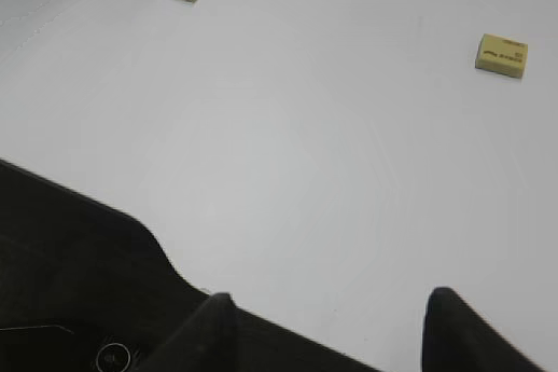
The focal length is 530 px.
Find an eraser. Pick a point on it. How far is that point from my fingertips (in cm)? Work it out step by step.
Where the fingertips would meet: at (335, 331), depth ~ 12.1 cm
Eraser: at (502, 56), depth ~ 36.0 cm
Ahead = object depth - fingertip depth = 36.0 - 12.1 = 23.9 cm
Right of the fingertips ~ 11.1 cm
Down from the fingertips ~ -13.7 cm
Distance = sqrt(ahead**2 + right**2 + down**2) = sqrt(23.9**2 + 11.1**2 + (-13.7)**2) = 29.7 cm
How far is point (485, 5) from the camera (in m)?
0.39
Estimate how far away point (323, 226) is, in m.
0.33
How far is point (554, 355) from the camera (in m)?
0.31
